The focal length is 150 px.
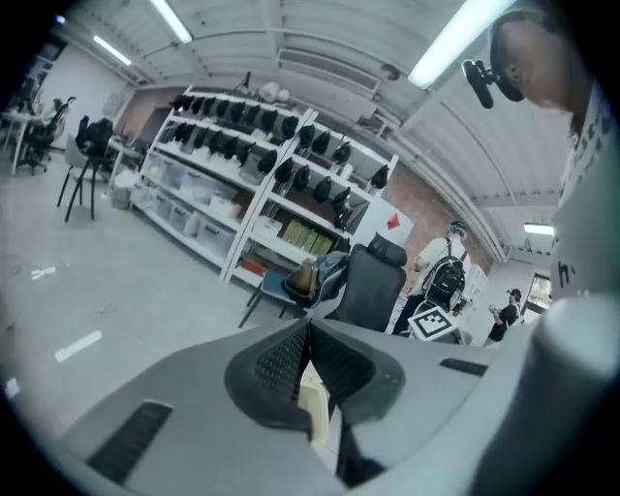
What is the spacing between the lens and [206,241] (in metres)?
1.427

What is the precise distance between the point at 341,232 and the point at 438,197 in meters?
2.172

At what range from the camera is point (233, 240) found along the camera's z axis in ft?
4.473

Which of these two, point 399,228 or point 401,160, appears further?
point 401,160

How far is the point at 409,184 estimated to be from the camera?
6.470 feet

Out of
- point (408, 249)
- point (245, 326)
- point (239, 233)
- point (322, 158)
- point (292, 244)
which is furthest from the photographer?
point (408, 249)

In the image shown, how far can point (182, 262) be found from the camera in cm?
125.5

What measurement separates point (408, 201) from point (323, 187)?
1634 mm

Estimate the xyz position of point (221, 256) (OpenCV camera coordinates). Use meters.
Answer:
(-0.957, 0.113, 1.450)

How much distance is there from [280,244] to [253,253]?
0.609 meters

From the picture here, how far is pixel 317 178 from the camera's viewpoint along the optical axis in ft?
4.741

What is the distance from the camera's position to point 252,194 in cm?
186.2

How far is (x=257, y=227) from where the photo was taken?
1.358 metres

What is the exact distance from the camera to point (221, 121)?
1.242 metres

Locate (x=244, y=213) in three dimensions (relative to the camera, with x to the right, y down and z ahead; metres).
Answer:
(-0.876, -0.440, 1.862)

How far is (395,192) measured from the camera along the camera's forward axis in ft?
6.523

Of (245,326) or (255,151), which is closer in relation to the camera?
(245,326)

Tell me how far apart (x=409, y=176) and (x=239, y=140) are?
244.9cm

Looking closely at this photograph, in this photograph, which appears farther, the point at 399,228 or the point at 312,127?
the point at 399,228

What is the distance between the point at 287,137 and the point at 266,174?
44.0 centimetres

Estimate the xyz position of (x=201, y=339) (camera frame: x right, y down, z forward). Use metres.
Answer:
(-0.679, 0.595, 0.707)

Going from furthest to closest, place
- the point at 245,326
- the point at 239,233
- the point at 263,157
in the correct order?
1. the point at 239,233
2. the point at 263,157
3. the point at 245,326

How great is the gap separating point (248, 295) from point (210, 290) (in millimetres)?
391
